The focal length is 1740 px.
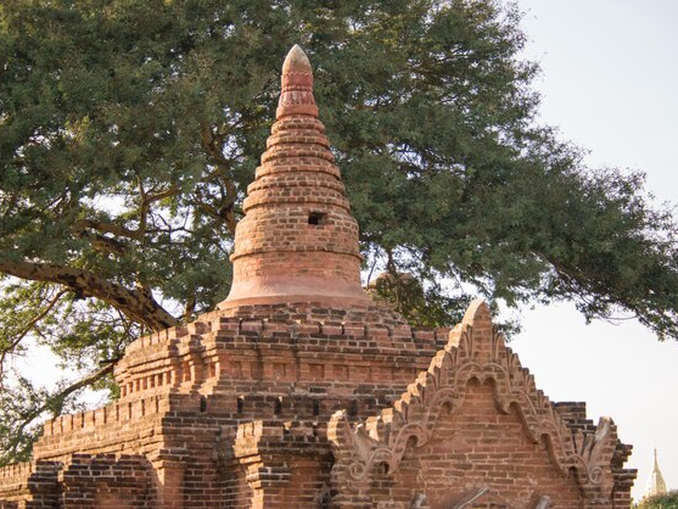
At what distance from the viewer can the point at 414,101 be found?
34.2m

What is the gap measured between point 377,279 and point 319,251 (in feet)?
36.0

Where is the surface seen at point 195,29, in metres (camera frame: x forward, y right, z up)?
(32.35, -2.68, 4.18)

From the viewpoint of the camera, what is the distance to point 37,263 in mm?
32241

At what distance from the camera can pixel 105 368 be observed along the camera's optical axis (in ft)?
115

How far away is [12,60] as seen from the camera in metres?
30.7

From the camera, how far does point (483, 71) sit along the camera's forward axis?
35.1 m

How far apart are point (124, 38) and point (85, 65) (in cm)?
114

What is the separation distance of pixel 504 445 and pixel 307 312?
323 centimetres

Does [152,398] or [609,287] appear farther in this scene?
[609,287]

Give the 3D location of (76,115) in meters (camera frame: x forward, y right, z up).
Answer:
(29.92, -4.53, 2.40)

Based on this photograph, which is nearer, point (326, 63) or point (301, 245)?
point (301, 245)

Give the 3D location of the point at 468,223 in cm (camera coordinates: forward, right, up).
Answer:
(3227, 240, 58)

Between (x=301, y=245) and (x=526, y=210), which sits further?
(x=526, y=210)

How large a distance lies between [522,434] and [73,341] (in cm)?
1667

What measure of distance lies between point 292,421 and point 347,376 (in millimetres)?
1832

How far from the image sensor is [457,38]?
34522 millimetres

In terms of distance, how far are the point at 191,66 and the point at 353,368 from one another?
36.9 ft

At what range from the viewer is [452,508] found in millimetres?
19886

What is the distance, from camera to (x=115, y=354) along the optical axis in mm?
35080

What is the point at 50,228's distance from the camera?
96.4 feet
